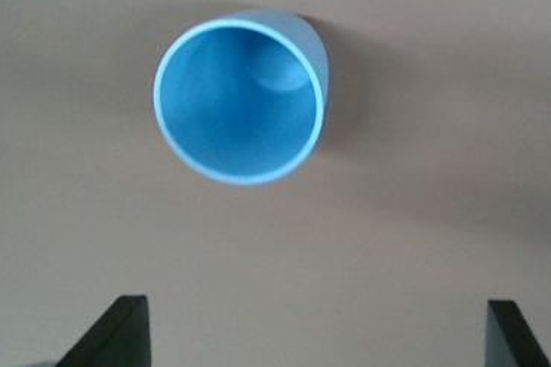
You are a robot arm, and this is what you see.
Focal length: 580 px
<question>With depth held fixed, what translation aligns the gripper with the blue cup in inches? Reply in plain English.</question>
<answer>It needs 2.4 inches to the left and 1.9 inches up.</answer>
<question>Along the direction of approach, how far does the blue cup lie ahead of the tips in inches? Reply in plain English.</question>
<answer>7.5 inches forward.</answer>
